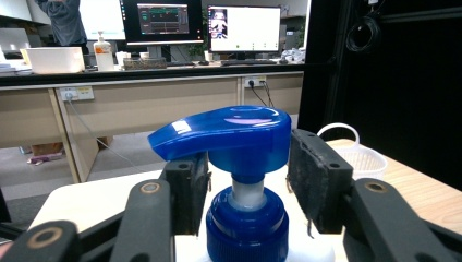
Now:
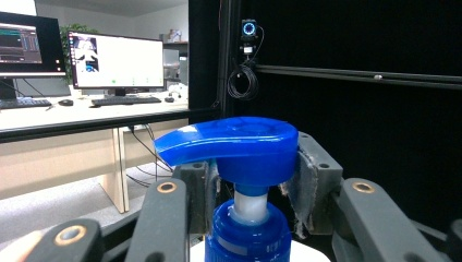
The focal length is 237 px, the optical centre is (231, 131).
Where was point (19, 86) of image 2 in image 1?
[173, 52]
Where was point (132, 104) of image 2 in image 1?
[252, 64]
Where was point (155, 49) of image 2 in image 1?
[274, 16]
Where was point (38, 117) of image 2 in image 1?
hidden
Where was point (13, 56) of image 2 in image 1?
[172, 28]
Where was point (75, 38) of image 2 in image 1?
[212, 11]
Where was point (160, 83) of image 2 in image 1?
[275, 48]
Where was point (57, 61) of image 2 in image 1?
[198, 31]
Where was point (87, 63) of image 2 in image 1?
[219, 31]
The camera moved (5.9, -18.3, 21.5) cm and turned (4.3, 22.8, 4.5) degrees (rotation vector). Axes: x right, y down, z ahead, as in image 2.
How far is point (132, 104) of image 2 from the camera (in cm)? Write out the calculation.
Match in image 1: (252, 64)
Lens distortion: small
Corrected for the turn = (252, 64) rotated by (-4.3, -22.8, -4.5) degrees = (151, 83)
Disparity in y = 83 - 104 = -21 px
Pixels from centre = 83 - 131 = -48 px
Depth = (focal length * move down - pixels from centre * move ahead) / disparity = (237 * (-18.3) - (-48) * 21.5) / (-21) = (-4337.1 - (-1032)) / (-21) = -3305.1 / (-21) = 157.4 cm
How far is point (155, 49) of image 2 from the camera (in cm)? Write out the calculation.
Match in image 1: (274, 16)
Lens distortion: small
Corrected for the turn = (274, 16) rotated by (-4.3, -22.8, -4.5) degrees = (170, 37)
Disparity in x = 170 - 155 = 15 px
Pixels from centre = 170 - 231 = -61 px
Depth = (focal length * move right - pixels from centre * move ahead) / disparity = (237 * 5.9 - (-61) * 21.5) / 15 = (1398.3 - (-1311.5)) / 15 = 2709.8 / 15 = 180.7 cm
